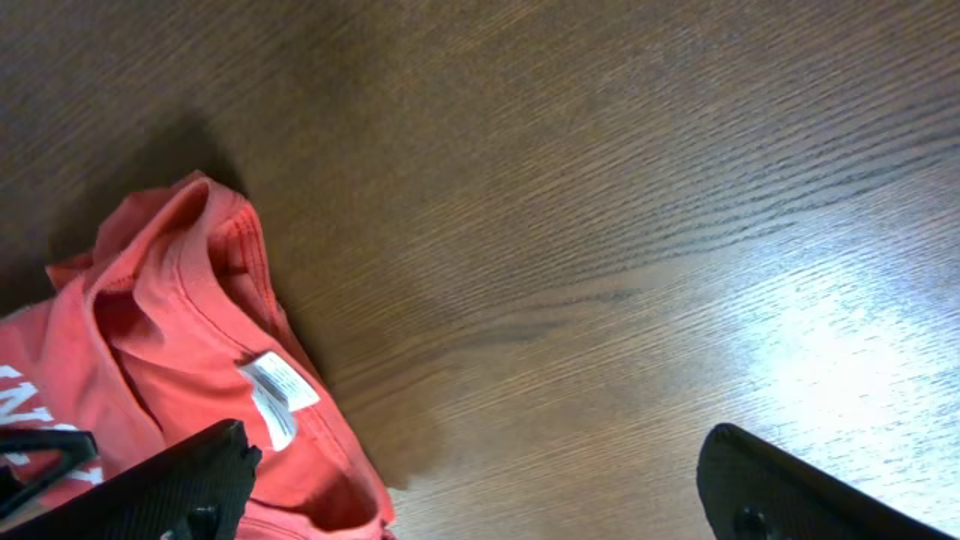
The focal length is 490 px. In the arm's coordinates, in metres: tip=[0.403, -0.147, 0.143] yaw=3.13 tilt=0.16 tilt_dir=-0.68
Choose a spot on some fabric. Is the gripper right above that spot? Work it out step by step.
Fabric: pixel (128, 351)
Going straight down, the gripper lands at: (515, 239)
Error right in the picture ≈ -0.163 m
Error up in the picture ≈ -0.038 m
Picture right, in the arm's axes = (cos(yaw), sin(yaw)) = (cos(3.13), sin(3.13)) = (-1.000, 0.012)
Picture up, in the arm's axes = (-sin(yaw), cos(yaw)) = (-0.012, -1.000)
Move = error right × picture right + error up × picture up = -0.163 × (-1.000, 0.012) + (-0.038) × (-0.012, -1.000) = (0.163, 0.036) m
Goal = tip + move = (0.403, -0.147) + (0.163, 0.036) = (0.566, -0.111) m
Length of the move = √(0.163² + 0.036²) = 0.167 m
Lined up (within 0.02 m)? 0.167 ≥ 0.02, so no
